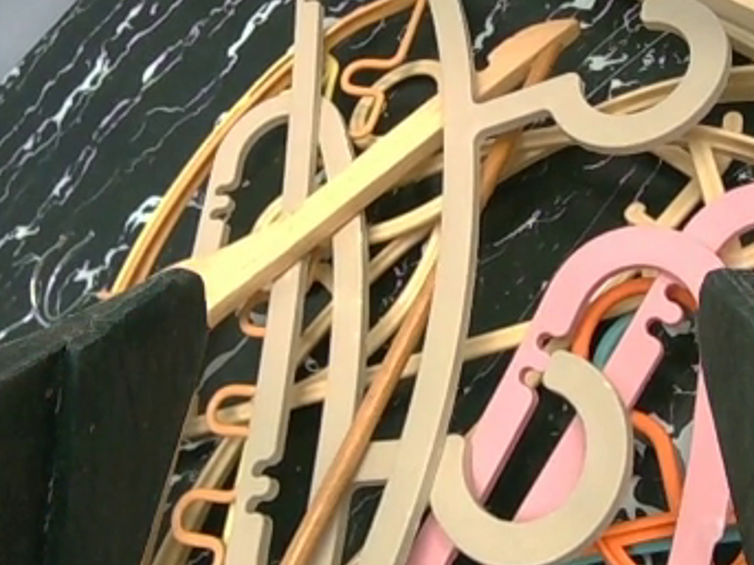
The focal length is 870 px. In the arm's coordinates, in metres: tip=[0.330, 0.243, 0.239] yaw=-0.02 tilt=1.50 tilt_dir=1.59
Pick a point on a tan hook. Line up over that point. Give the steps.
Tan hook: at (605, 467)
Going straight down, the gripper lands at: (675, 518)
Offset right in the image ~ -0.019 m
Offset up in the image ~ 0.016 m
Image right, in the arm's axes = (cos(yaw), sin(yaw)) = (cos(-0.02), sin(-0.02)) = (1.000, -0.020)
Image up, in the arm's axes = (-sin(yaw), cos(yaw)) = (0.020, 1.000)
Move = offset right * image right + offset up * image up = -0.019 * (1.000, -0.020) + 0.016 * (0.020, 1.000) = (-0.019, 0.016) m
Goal = tip + move = (0.330, 0.243) + (-0.019, 0.016) = (0.311, 0.259) m
Distance to move = sqrt((-0.019)**2 + 0.016**2) = 0.025 m
Lined up before moving (within 0.02 m)? 0.025 >= 0.02, so no
